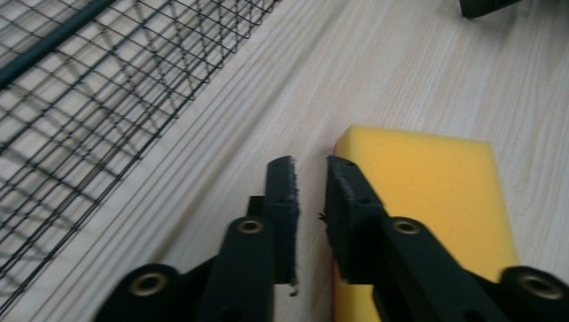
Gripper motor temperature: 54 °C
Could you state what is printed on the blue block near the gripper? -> The block is yellow, not blue, and no print is visible.
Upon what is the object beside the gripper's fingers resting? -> A pale wood-grain surface.
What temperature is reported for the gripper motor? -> 54 °C
The basket at (82, 101) is how far from the spot at (106, 146)? Reply in plain English. -> About 2.9 centimeters.
Depth of the sponge at (431, 181) from the viewer? Reply in plain English. -> Its depth is about 12.7 centimeters.
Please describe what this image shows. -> A black two-fingered gripper is positioned over a pale wood-grain surface, beside a yellow sponge-like block and a dark wire mesh structure.
the depth at the basket at (82, 101)? Reply in plain English. -> It's 14.6 centimeters away.
